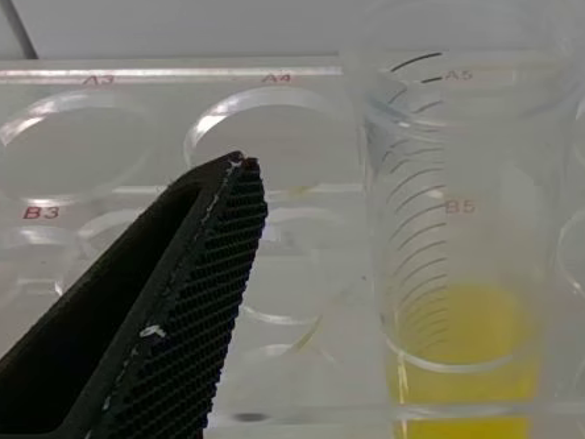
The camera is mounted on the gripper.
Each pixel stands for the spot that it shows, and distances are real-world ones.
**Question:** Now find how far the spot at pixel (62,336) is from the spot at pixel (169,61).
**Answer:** 0.227 m

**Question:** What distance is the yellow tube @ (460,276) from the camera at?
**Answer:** 0.161 m

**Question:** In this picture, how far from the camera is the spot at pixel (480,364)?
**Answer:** 0.146 m

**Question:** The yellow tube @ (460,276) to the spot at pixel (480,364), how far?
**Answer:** 0.021 m

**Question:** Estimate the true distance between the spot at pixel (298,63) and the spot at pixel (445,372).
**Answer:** 0.173 m

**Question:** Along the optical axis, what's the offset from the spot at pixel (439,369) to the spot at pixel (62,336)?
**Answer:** -0.045 m

